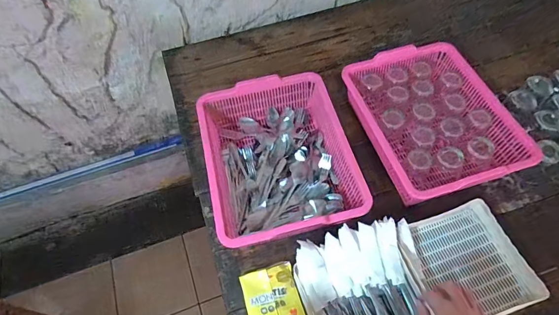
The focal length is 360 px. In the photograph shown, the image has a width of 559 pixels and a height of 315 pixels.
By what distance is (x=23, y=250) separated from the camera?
149.3 centimetres

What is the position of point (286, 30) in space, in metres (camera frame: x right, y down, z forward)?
(0.024, -0.423, 1.197)

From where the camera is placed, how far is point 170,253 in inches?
58.78

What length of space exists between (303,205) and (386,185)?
0.699 ft

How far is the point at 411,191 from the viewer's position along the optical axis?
0.725 meters

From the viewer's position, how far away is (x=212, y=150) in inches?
31.75

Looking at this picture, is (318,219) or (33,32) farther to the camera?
(33,32)

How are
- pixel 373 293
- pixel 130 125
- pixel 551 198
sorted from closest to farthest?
pixel 373 293, pixel 551 198, pixel 130 125

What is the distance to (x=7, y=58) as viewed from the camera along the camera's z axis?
3.419 ft

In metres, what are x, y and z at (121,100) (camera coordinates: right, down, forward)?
(-0.585, -0.211, 1.332)

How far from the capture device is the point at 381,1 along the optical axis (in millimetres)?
1269

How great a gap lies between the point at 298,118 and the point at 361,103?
0.558 feet

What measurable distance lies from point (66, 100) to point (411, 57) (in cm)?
111.8

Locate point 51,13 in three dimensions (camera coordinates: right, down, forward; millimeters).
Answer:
(-625, -393, 984)

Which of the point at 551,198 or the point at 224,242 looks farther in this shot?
the point at 551,198

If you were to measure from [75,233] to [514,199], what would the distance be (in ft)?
5.379

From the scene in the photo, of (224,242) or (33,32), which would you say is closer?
(224,242)

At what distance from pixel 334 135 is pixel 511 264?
1.436 ft

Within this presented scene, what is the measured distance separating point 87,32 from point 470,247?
1159 mm

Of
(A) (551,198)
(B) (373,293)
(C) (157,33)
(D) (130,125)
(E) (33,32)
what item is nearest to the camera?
(B) (373,293)

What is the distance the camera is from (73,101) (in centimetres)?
125.3

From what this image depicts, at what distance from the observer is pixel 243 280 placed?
0.727m

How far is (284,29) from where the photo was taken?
1.201 metres
